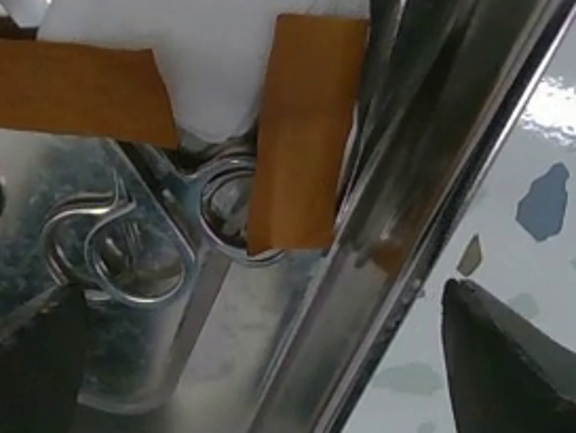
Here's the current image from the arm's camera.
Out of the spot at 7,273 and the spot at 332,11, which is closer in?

The spot at 332,11

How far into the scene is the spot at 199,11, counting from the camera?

17 centimeters

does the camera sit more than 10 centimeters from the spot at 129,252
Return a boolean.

True

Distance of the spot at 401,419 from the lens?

24 centimeters

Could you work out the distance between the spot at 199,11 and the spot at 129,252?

7 centimeters

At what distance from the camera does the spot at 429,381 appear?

23 centimeters

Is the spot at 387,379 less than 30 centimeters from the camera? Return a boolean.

True

